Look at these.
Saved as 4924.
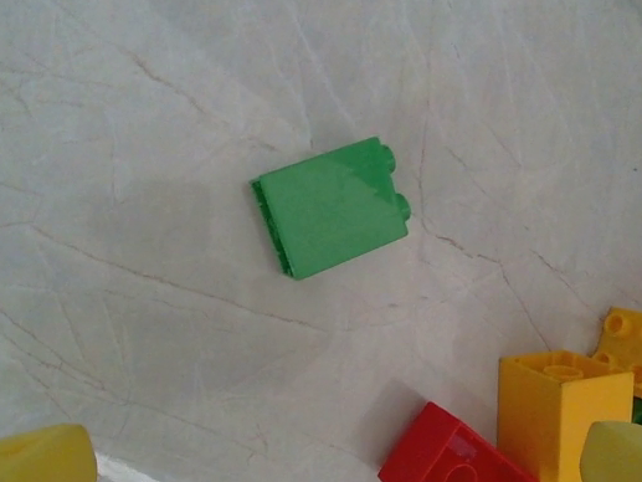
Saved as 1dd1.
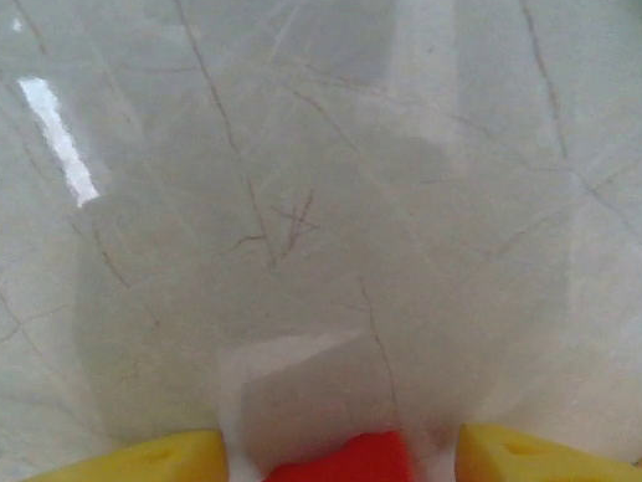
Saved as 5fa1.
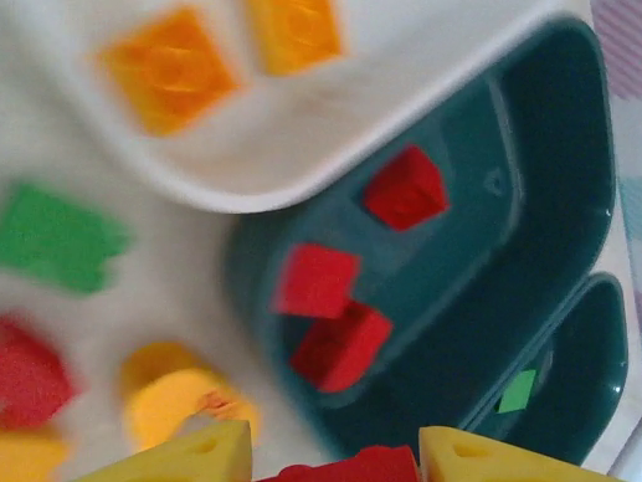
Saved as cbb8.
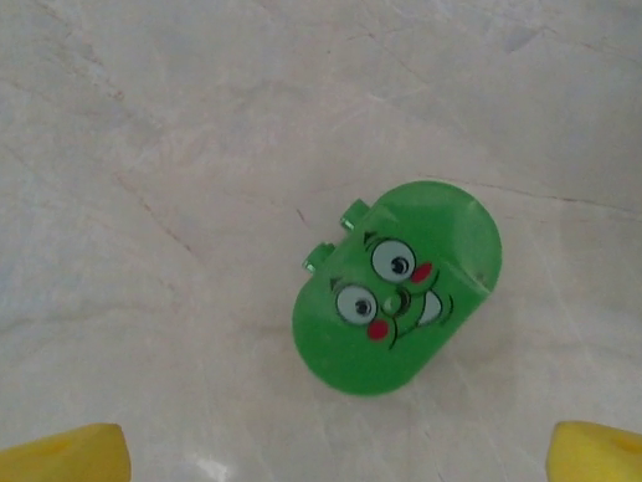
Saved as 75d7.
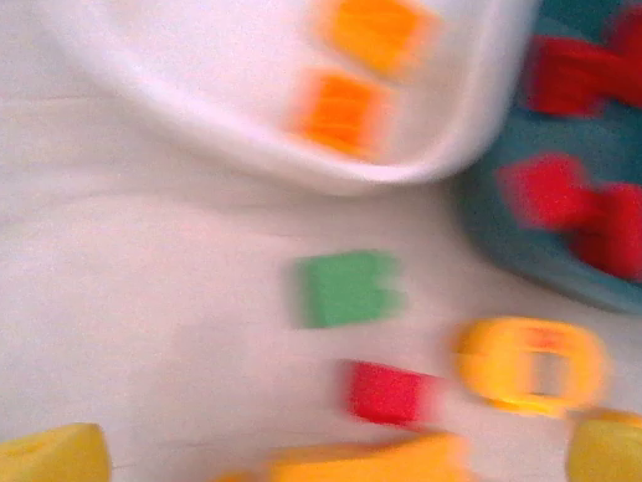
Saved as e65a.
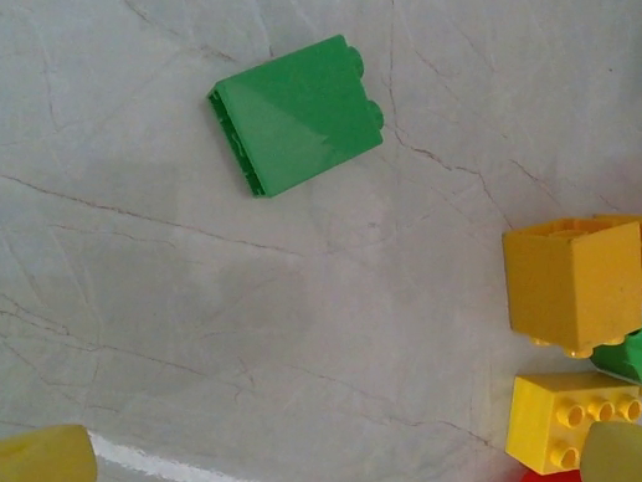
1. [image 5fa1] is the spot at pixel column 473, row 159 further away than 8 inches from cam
yes
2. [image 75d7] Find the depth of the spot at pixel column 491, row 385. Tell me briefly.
Roughly 8.1 inches from the viewpoint.
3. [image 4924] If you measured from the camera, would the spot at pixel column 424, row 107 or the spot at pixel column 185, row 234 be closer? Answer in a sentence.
The spot at pixel column 185, row 234 is in front.
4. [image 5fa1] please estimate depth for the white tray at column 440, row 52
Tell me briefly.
Estimated at 8.8 inches.
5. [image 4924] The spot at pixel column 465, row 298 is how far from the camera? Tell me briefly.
About 6.9 inches from the camera.
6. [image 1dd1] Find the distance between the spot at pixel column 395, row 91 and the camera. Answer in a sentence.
I'd say 2.5 inches.
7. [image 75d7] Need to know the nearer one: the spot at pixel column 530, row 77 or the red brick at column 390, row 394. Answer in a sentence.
The nearer one is the red brick at column 390, row 394.
